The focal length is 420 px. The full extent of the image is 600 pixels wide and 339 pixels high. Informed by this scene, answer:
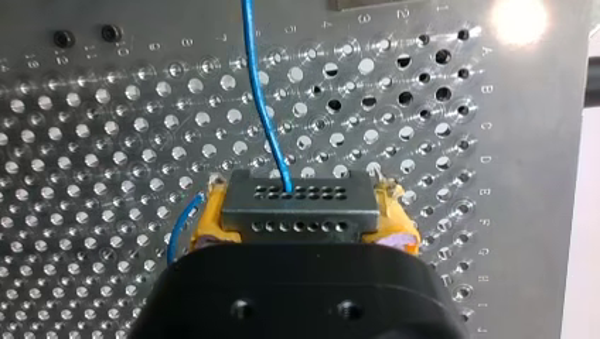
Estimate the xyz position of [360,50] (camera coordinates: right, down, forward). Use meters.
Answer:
(0.034, -0.077, 0.251)

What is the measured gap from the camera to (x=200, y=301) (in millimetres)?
76

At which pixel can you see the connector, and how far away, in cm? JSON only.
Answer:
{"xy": [297, 191], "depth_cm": 12.4}

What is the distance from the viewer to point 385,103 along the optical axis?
0.851ft

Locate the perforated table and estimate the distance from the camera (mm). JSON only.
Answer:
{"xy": [91, 141], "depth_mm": 294}

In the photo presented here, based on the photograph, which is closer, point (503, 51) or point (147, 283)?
point (503, 51)

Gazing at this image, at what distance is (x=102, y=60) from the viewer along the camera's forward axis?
0.273m

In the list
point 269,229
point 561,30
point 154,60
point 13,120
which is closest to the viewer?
point 269,229

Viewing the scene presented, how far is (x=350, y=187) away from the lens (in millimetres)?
125

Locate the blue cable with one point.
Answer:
[261, 106]

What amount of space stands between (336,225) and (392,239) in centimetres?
1.6

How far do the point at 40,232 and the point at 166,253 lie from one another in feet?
0.325

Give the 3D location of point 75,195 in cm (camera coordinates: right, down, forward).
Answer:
(-16.4, 1.0, 31.0)

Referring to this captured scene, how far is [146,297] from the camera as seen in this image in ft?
1.091

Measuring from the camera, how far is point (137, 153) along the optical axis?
293mm

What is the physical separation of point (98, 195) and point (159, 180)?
0.162 ft

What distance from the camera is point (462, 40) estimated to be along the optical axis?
0.794ft

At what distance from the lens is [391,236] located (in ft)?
0.381

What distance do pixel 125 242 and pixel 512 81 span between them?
28.3 centimetres

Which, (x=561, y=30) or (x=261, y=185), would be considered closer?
(x=261, y=185)
